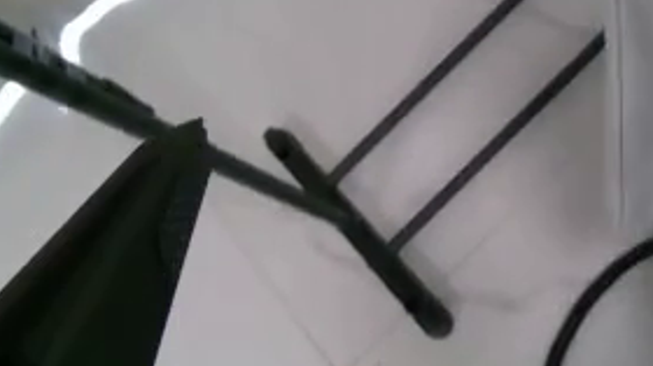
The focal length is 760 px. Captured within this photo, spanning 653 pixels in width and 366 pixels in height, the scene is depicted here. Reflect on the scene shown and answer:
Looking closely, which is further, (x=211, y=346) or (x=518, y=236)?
(x=211, y=346)

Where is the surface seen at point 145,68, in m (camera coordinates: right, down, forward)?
(-0.298, -0.193, 1.330)

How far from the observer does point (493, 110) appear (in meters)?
1.057

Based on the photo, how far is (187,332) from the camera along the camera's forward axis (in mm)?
1175

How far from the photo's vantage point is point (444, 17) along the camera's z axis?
1.125m

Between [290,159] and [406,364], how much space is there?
34.5 centimetres

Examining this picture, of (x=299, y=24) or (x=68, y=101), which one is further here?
(x=299, y=24)

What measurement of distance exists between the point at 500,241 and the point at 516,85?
226 mm

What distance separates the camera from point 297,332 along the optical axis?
1.102 meters

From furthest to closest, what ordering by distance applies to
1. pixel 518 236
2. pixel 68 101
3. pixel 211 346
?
pixel 211 346 > pixel 518 236 > pixel 68 101

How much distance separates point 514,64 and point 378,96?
0.209 metres

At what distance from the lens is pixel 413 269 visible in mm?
1053

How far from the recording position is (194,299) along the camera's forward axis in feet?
3.879

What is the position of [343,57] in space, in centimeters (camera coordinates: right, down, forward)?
(3.1, -19.5, 118.1)

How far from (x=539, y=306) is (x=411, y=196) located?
23.9 cm

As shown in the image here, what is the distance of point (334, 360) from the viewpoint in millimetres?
1068

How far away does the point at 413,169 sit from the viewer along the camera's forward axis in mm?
1089

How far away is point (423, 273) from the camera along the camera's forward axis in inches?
41.10

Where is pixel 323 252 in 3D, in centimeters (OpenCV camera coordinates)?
(-0.1, 10.2, 111.5)

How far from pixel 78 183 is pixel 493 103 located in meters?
0.712

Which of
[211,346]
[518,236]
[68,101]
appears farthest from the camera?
[211,346]

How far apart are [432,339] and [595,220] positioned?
0.886 ft
